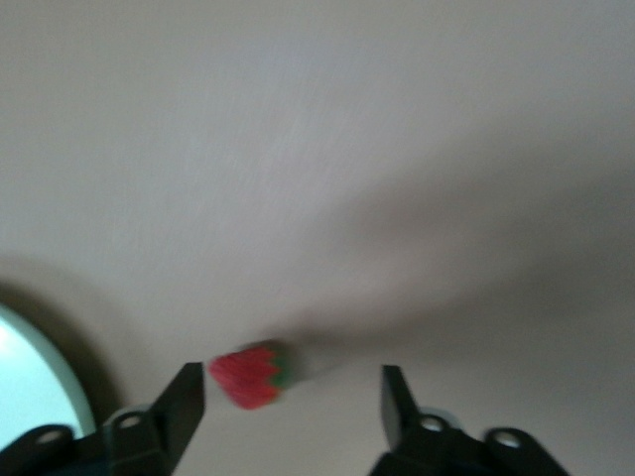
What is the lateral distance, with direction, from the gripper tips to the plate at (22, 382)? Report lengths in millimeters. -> Should be 171 mm to the left.
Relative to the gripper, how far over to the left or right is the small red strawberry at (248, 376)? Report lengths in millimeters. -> 23 mm to the left.
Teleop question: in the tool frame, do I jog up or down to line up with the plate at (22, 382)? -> Move the gripper down.
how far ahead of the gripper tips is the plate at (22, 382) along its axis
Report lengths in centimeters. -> The plate at (22, 382): 6.7 cm.
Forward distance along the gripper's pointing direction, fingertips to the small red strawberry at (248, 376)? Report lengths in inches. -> 0.6 in.
